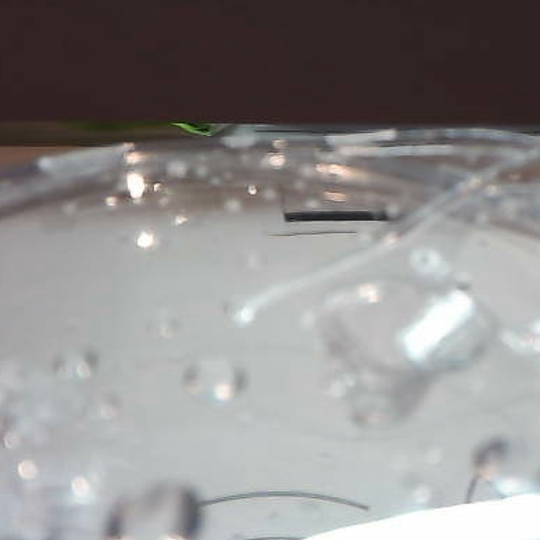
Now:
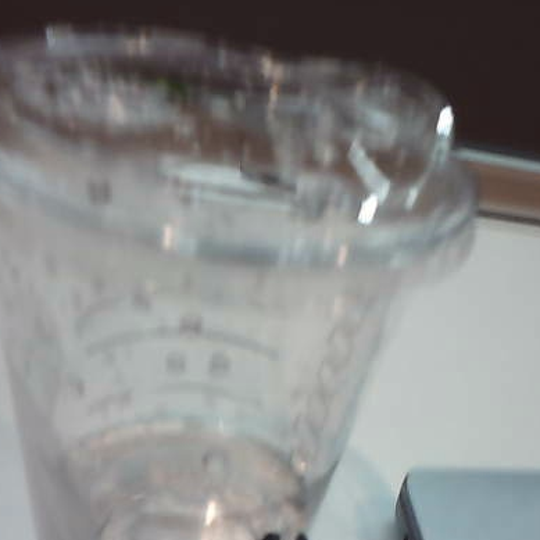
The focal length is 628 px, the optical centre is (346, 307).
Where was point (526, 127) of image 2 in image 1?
out of view
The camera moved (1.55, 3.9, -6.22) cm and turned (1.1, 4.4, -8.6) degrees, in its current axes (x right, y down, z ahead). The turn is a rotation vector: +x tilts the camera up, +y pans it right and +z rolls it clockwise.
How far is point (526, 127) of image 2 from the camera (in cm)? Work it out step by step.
In image 1: out of view, so can't triangulate
Depth by eye: about 60.1 cm
